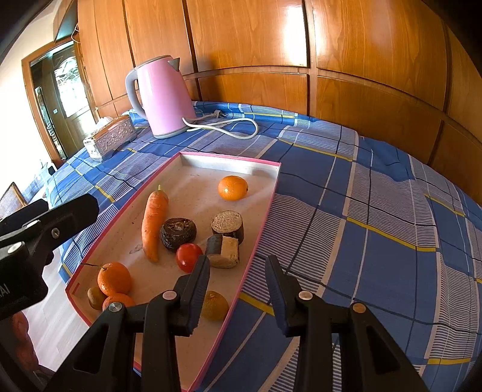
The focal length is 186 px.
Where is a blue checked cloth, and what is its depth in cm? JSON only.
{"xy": [347, 241], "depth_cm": 19.4}
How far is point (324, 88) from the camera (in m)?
0.355
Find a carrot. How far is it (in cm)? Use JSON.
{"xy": [155, 222], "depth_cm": 21.0}
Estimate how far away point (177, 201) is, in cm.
26.5
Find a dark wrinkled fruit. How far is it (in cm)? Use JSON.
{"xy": [178, 230], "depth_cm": 19.7}
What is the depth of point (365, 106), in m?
0.321
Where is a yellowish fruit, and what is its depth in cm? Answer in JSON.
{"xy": [214, 306], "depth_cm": 13.9}
